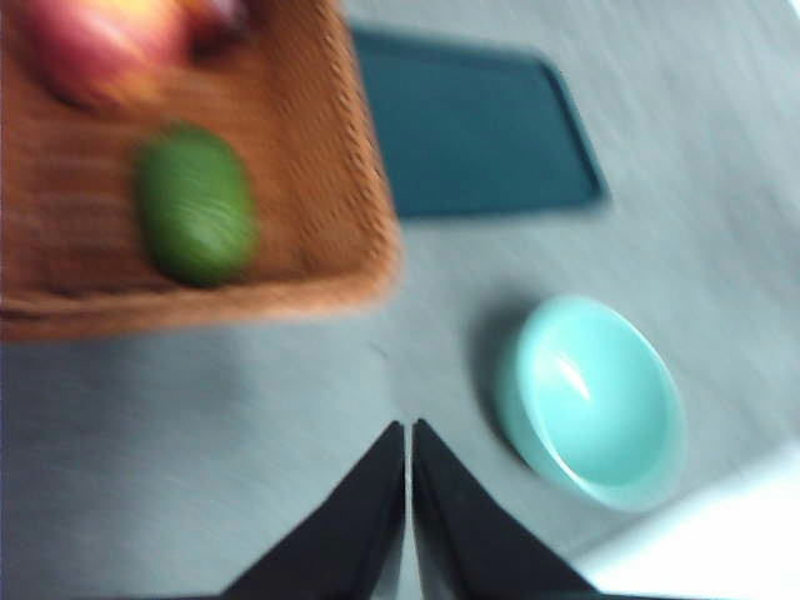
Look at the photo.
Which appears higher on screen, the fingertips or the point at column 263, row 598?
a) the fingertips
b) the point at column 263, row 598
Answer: a
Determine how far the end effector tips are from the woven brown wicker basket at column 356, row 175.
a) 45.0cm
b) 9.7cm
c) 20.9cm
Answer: c
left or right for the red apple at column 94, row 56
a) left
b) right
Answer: a
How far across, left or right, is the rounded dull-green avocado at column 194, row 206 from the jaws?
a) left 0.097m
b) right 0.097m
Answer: a
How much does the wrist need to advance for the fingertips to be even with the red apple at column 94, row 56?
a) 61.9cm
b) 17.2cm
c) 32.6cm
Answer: b
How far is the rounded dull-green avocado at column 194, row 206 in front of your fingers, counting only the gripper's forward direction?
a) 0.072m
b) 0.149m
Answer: b
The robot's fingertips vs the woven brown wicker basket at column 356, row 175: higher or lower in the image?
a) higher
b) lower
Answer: b
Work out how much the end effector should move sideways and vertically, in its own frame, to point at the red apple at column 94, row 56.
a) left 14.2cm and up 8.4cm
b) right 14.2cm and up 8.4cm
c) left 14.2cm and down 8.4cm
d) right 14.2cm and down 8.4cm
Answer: a
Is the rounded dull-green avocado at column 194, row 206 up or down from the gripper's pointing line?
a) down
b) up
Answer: b
